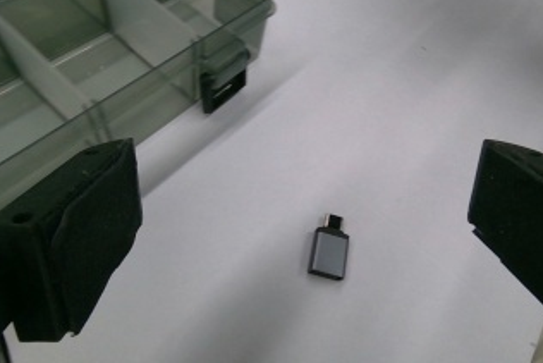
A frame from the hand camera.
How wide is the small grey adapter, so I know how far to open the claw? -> My estimate is 15mm.
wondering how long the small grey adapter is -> 26mm.
